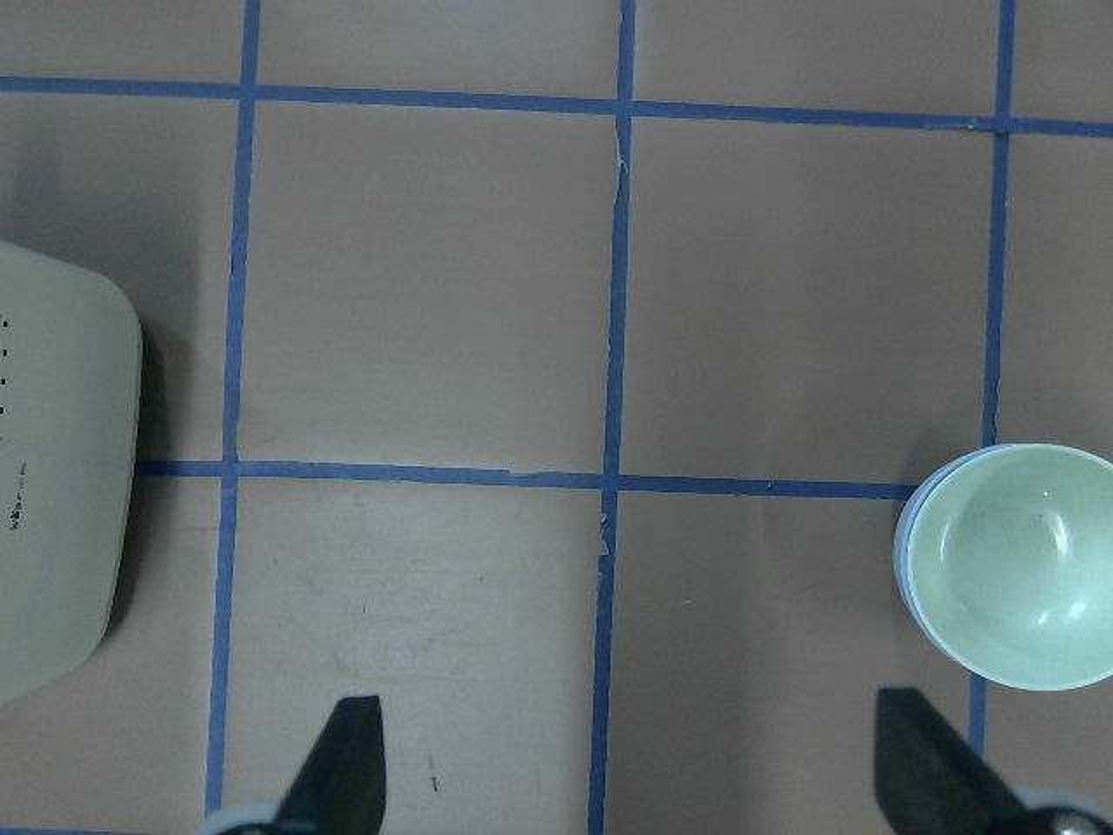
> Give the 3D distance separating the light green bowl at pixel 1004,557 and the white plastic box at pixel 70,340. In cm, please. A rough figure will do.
56 cm
